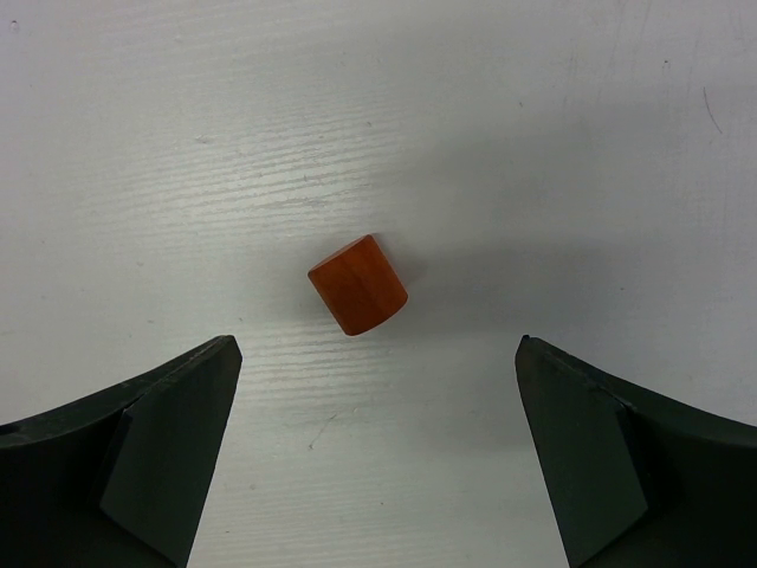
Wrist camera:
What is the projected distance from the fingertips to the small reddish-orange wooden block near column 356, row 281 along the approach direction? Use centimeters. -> 3 cm
